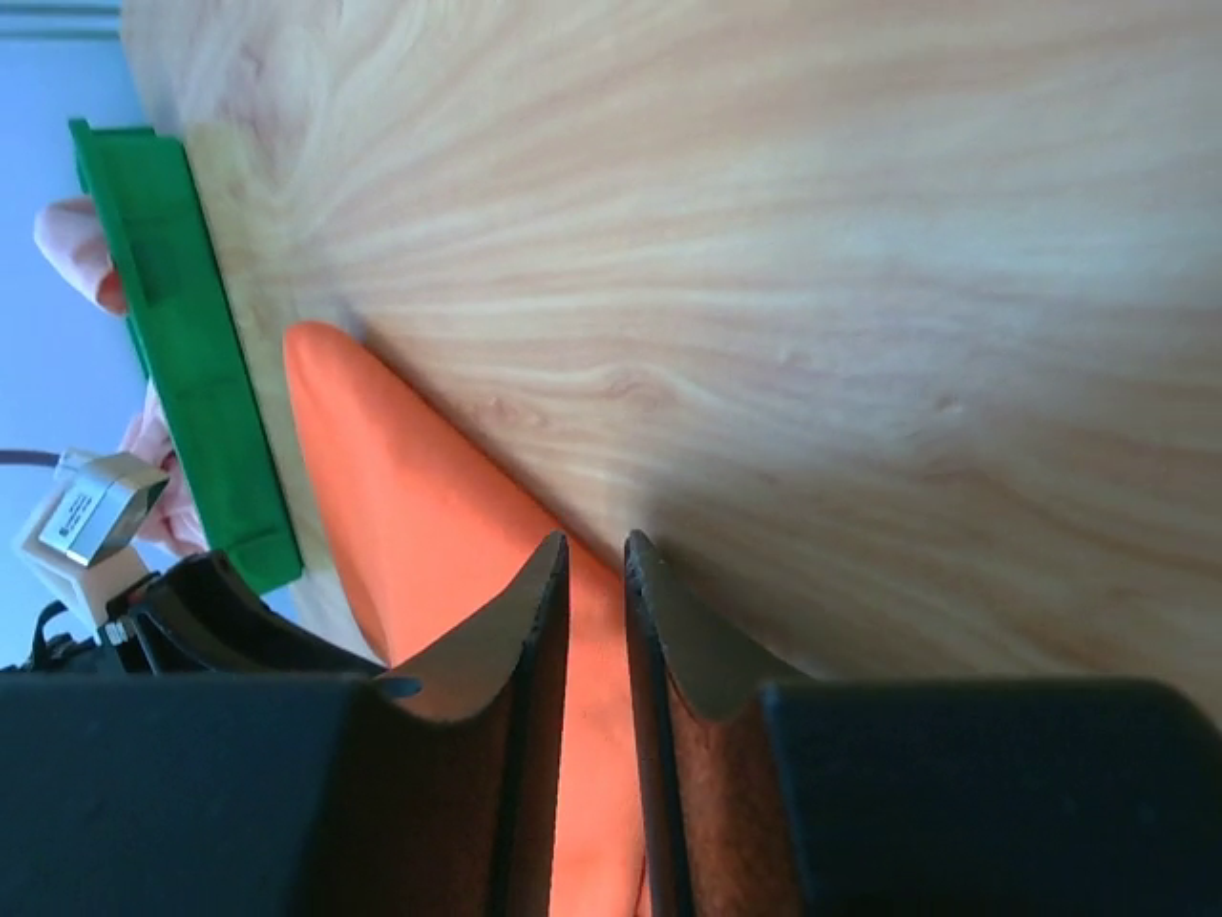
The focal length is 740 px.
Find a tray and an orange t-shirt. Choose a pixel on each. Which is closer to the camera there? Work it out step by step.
Tray: pixel (193, 344), depth ≈ 53.4 cm
Orange t-shirt: pixel (411, 497), depth ≈ 21.9 cm
Comparison: 21.9 < 53.4
Answer: orange t-shirt
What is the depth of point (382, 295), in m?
0.25
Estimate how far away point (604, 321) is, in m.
0.14
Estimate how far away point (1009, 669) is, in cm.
8.9
